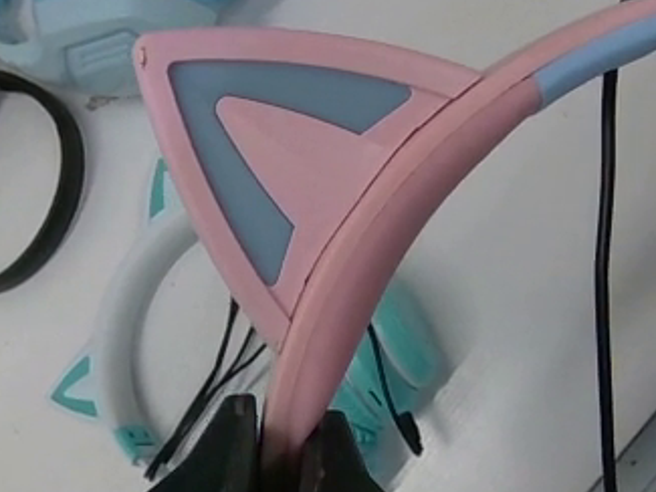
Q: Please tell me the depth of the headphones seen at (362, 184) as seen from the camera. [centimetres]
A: 12.5
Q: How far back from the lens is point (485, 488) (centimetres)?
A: 42.5
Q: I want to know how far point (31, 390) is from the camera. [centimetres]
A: 50.5
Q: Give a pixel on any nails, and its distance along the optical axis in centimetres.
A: Not in this picture.
